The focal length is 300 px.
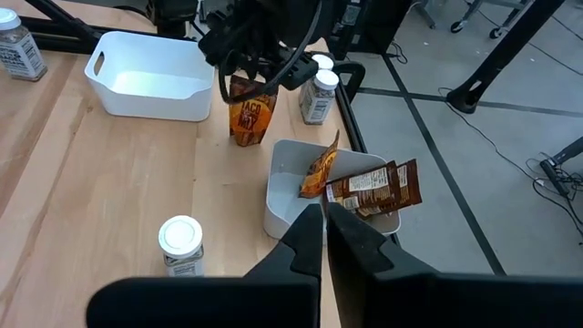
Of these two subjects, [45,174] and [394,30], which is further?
[394,30]

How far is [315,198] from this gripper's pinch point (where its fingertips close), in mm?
394

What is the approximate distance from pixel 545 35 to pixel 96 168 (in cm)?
512.0

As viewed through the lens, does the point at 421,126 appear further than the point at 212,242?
Yes

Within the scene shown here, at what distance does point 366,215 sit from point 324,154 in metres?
0.12

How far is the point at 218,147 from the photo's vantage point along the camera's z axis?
0.52 m

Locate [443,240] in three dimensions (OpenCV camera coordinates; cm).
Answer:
(78.1, 39.3, 152.1)

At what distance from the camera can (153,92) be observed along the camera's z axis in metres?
0.56

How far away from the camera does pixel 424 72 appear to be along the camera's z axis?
2516mm

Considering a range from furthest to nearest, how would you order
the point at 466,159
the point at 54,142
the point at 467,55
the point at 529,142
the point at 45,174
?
the point at 467,55, the point at 529,142, the point at 466,159, the point at 54,142, the point at 45,174

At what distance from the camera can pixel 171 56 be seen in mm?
569

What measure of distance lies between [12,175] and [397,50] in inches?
110.31

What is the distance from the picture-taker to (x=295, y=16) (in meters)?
0.29

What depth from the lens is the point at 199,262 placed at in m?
0.35

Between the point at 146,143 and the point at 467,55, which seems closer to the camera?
the point at 146,143

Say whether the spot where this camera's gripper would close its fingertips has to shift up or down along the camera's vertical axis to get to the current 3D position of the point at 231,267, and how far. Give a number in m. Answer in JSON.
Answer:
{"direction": "down", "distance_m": 0.123}

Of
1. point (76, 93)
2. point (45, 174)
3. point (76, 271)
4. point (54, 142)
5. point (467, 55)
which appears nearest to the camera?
point (76, 271)

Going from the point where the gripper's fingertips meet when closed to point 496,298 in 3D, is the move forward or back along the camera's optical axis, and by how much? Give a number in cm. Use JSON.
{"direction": "back", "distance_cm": 7.4}

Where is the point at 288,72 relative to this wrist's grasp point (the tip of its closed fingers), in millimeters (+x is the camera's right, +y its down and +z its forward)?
(-16, -134, 257)

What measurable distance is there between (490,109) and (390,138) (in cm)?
115.7

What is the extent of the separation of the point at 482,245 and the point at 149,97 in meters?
1.73

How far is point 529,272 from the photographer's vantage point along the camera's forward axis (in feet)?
4.99

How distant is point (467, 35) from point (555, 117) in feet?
4.14

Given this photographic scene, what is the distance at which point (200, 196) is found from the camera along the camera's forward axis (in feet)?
1.51

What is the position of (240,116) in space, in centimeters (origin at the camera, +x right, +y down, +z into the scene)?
(-8.9, -8.3, 49.9)

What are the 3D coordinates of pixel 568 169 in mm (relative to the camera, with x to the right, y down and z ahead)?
(1982, 28, 2097)

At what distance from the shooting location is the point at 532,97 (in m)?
2.69
